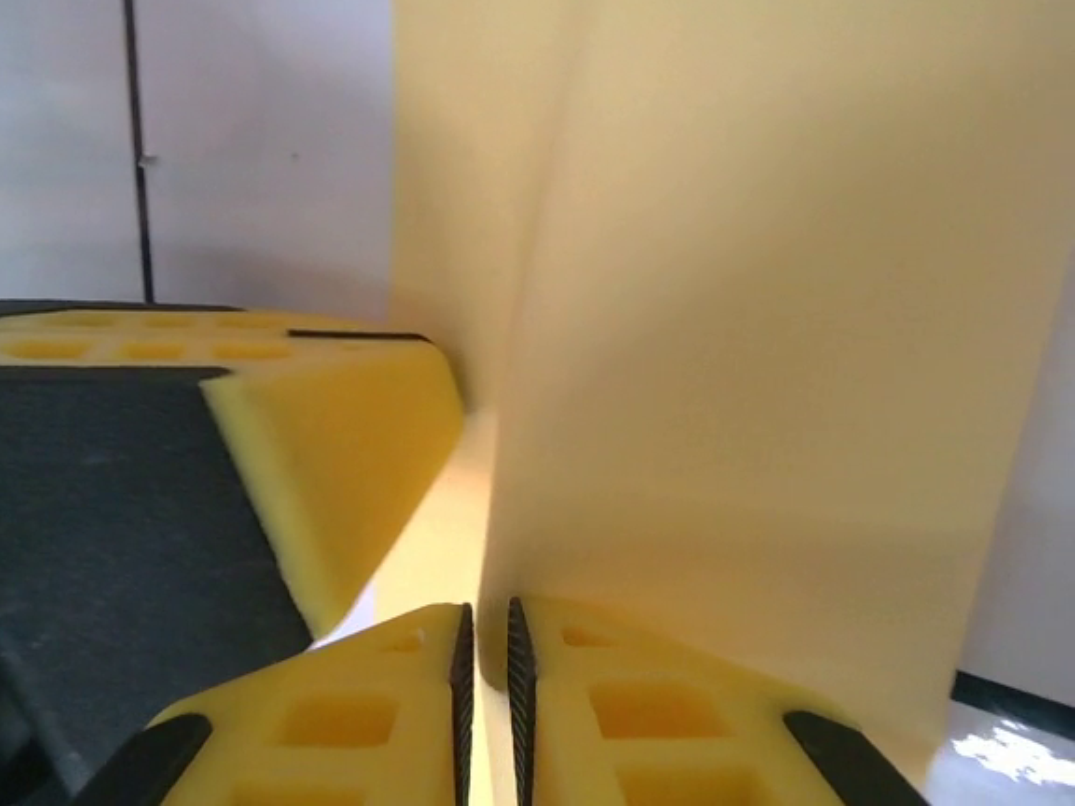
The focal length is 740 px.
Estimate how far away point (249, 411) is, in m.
0.080
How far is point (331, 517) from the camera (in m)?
0.089
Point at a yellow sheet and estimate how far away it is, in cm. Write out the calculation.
Position in the image: (736, 157)
Endpoints: (445, 340), (1044, 340)
Span in pixels = 1044 - 445 = 599 px
Actual span ~ 7.3 cm
Depth = focal length * actual span / span in pixels = 740 * 7.3 / 599 = 9.0 cm
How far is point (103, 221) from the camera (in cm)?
15.9
